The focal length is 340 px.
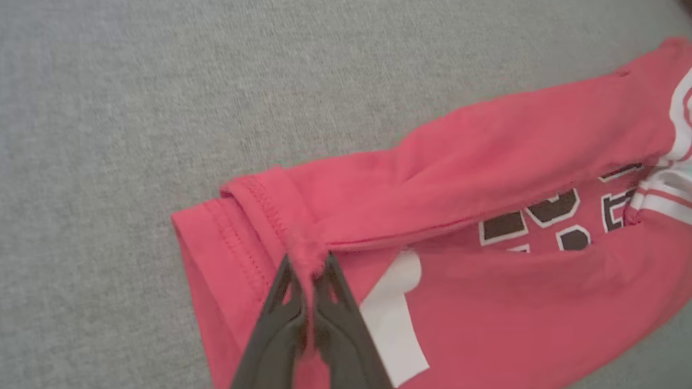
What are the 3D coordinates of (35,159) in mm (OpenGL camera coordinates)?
(-118, 14, -116)

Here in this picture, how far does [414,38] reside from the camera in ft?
0.681

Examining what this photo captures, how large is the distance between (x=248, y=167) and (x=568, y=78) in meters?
0.231

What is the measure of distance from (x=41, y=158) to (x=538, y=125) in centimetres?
22.4

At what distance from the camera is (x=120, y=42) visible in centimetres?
14.5

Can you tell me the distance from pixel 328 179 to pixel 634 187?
21.7cm

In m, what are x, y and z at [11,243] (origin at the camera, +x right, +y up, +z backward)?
(-0.120, -0.017, -0.105)

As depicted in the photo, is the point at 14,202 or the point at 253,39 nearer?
the point at 14,202

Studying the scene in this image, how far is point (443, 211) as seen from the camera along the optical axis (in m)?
0.140

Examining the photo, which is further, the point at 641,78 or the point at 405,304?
the point at 641,78

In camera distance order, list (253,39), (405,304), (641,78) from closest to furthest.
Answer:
(405,304)
(253,39)
(641,78)

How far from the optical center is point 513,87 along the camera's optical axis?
225mm

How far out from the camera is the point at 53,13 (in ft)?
0.456

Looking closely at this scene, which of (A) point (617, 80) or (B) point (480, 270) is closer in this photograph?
(B) point (480, 270)

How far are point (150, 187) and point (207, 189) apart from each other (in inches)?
0.88

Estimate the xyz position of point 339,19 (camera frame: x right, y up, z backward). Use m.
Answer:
(-0.004, 0.094, -0.193)

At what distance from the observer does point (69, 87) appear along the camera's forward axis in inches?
5.12

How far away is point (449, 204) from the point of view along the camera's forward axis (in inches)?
5.57

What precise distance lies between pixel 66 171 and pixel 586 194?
0.878 ft

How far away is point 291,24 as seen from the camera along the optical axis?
18.1cm

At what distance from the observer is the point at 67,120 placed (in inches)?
4.94

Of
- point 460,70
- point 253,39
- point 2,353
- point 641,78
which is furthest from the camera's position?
point 641,78

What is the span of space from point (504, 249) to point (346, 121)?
103 mm
